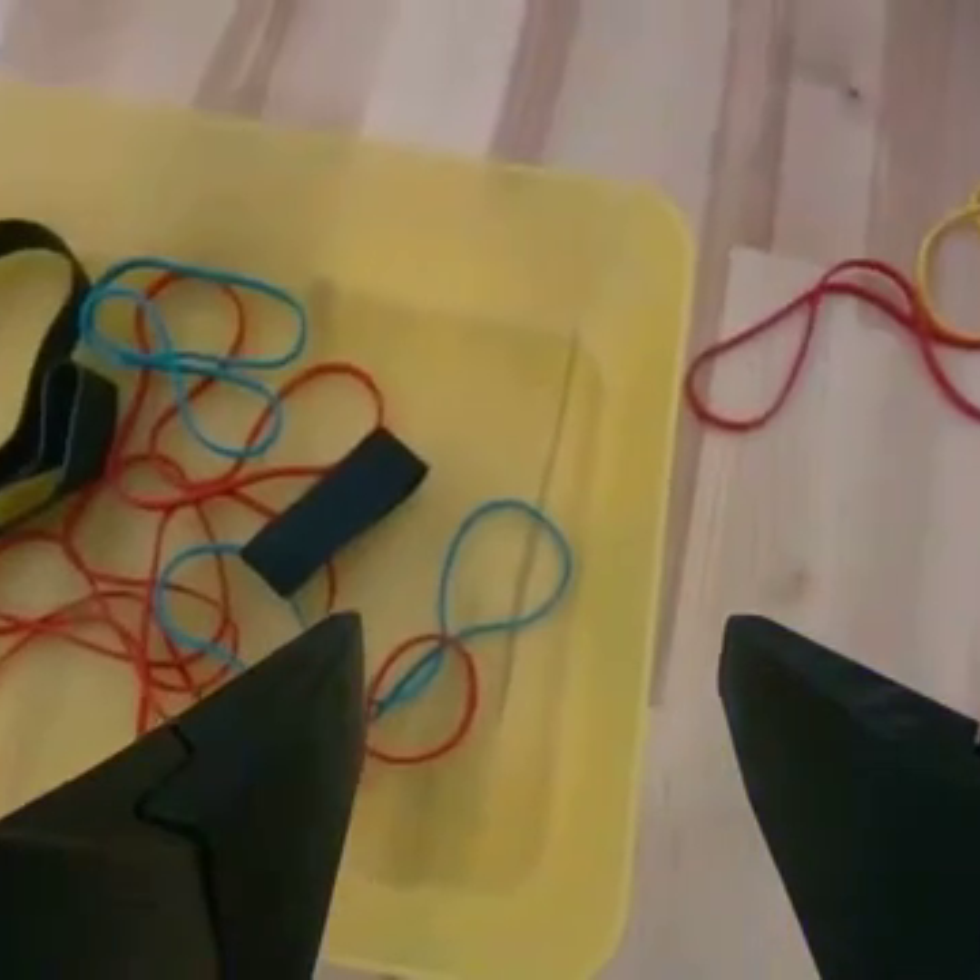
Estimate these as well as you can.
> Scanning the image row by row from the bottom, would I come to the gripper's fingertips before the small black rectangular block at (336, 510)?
Yes.
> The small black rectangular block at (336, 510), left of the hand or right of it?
Left.
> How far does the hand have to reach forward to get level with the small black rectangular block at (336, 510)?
0.129 metres.
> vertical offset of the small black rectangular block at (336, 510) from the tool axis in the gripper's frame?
0.030 metres down.
